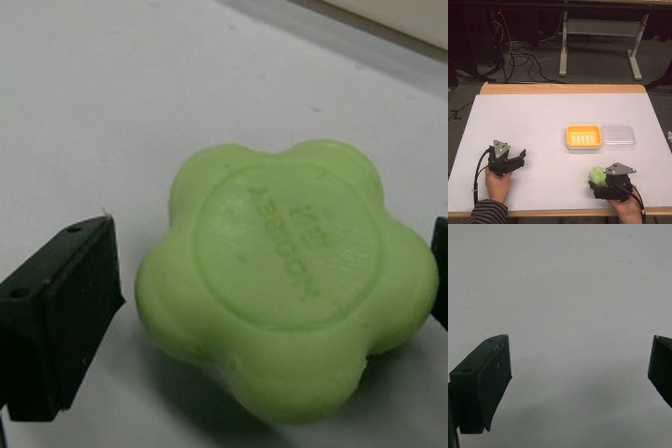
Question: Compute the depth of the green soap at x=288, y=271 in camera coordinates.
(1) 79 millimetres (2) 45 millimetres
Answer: 1

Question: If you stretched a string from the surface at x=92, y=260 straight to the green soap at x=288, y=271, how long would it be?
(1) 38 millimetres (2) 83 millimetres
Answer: 1

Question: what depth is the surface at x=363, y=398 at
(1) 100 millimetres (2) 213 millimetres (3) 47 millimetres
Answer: 1

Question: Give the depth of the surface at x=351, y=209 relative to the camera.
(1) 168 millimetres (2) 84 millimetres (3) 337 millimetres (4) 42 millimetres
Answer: 2

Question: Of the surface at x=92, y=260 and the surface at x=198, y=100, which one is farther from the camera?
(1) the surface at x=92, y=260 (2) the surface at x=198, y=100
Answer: 2

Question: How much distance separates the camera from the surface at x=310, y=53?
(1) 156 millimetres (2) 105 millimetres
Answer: 1

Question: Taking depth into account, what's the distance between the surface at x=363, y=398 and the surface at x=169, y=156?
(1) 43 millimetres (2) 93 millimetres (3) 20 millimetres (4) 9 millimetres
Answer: 2

